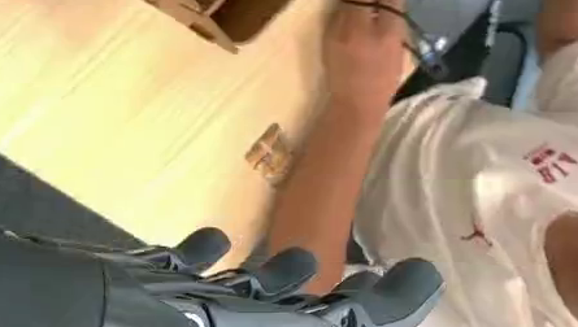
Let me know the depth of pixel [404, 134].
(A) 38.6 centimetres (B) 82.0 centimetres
(B)

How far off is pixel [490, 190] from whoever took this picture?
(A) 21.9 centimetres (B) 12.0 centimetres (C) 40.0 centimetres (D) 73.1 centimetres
(D)

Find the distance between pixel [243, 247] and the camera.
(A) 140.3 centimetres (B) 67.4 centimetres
(B)

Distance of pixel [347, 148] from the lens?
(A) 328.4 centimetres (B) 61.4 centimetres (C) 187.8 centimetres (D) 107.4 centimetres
(B)

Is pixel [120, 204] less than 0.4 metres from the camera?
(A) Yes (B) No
(B)

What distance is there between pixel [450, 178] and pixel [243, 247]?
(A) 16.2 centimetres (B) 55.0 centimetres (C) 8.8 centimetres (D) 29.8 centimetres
(D)

